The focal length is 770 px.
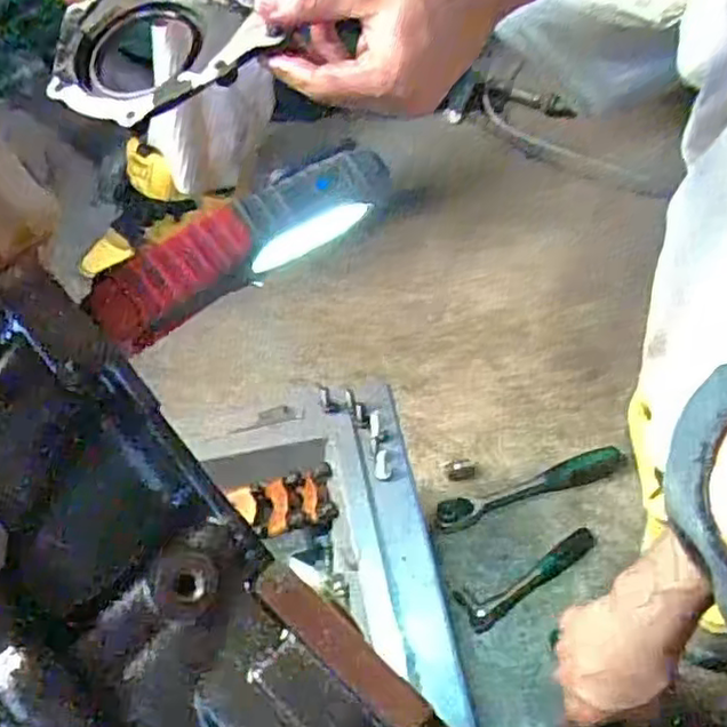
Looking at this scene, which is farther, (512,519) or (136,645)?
(512,519)

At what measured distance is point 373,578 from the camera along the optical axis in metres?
0.54

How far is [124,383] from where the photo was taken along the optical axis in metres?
0.27

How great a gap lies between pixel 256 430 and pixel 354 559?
136 mm

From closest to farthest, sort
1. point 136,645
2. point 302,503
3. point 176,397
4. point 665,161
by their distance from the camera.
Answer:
1. point 136,645
2. point 302,503
3. point 176,397
4. point 665,161

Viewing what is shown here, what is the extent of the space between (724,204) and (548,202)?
523 mm

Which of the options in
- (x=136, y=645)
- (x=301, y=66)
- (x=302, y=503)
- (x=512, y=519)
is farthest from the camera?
(x=512, y=519)

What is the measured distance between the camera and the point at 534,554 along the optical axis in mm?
710

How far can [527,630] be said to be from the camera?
671 millimetres

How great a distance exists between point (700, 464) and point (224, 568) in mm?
204

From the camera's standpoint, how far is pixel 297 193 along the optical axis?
13.47 inches

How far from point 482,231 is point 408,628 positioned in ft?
2.08

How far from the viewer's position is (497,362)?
34.35 inches

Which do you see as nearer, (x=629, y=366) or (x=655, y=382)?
(x=655, y=382)

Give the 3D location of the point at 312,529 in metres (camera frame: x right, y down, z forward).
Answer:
(-0.038, 0.125, 0.578)

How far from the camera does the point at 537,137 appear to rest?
1027mm

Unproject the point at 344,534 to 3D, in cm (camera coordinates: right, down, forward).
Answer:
(-1.4, 12.6, 56.8)

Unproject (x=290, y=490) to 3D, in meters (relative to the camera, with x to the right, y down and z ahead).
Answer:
(-0.057, 0.099, 0.602)

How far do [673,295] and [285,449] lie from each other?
32.9 centimetres

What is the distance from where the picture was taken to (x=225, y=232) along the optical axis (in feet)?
1.06

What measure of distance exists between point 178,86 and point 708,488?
1.075 feet

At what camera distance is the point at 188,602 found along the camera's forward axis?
271mm

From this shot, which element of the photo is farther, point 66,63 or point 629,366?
point 629,366
